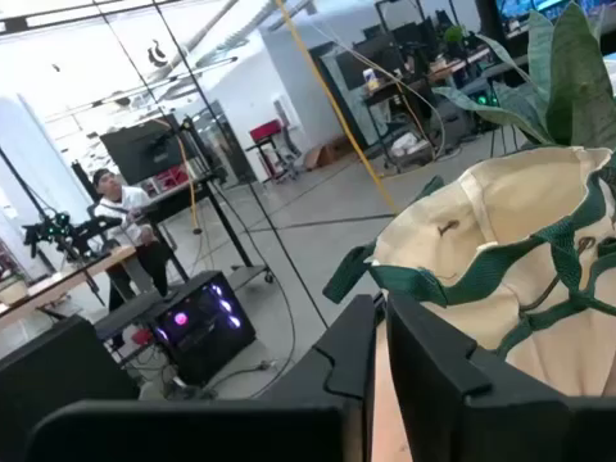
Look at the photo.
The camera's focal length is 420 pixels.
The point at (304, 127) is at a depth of 19.4 ft.
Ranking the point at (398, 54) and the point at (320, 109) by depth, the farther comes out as the point at (320, 109).
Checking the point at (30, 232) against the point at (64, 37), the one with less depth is the point at (30, 232).
